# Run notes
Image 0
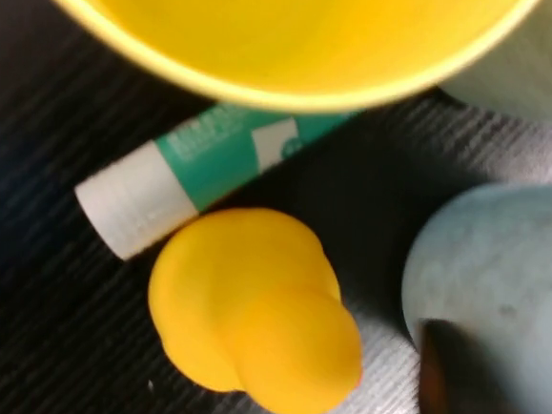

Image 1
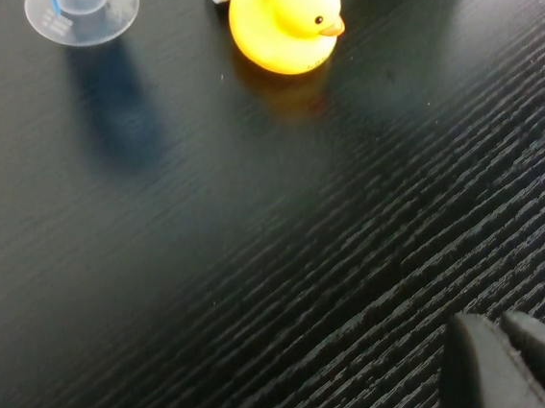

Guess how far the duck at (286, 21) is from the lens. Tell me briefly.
Its depth is about 237 millimetres.
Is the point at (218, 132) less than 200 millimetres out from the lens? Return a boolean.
false
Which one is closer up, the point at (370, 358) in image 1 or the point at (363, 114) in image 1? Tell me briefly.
Closer: the point at (370, 358) in image 1
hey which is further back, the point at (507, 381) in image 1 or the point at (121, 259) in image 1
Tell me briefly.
That's the point at (121, 259) in image 1.
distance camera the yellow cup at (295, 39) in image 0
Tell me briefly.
That's 139 millimetres.
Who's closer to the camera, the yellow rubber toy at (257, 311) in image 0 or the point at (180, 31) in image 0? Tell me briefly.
the yellow rubber toy at (257, 311) in image 0
